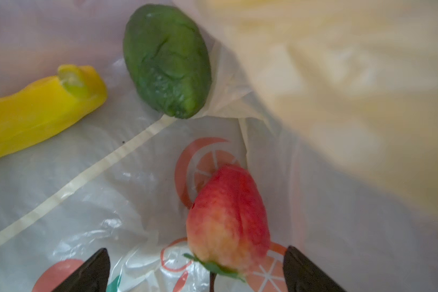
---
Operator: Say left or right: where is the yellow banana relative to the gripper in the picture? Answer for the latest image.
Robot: left
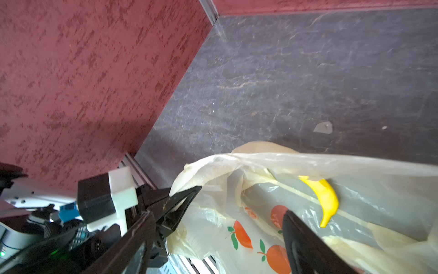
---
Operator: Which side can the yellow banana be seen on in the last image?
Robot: right
